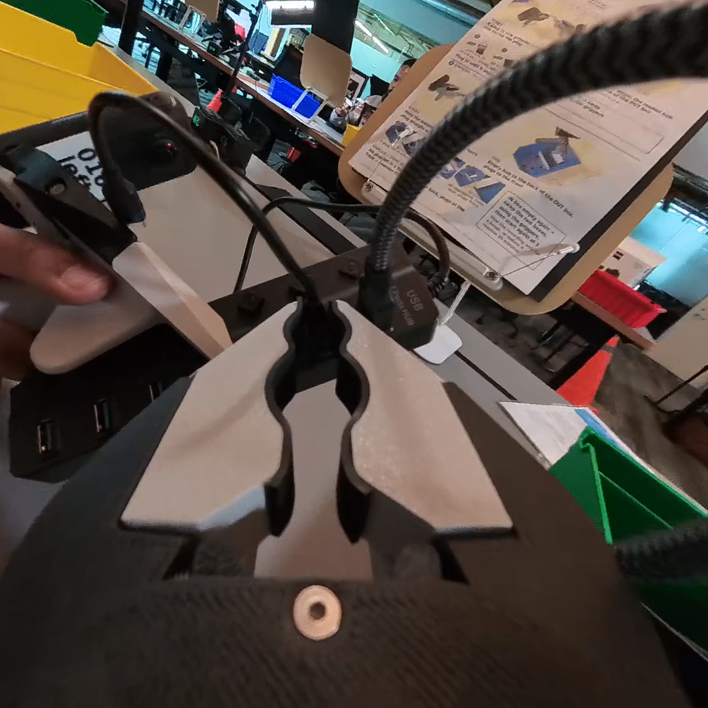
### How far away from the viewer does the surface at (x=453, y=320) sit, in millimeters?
Roughly 746 mm

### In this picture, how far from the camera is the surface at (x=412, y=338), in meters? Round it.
Roughly 0.16 m

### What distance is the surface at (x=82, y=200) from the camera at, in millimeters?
Roughly 140 mm

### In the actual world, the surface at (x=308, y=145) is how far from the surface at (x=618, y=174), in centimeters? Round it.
Roughly 202 cm

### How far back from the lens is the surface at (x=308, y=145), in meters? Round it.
Roughly 2.15 m

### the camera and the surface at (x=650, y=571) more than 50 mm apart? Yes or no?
Yes

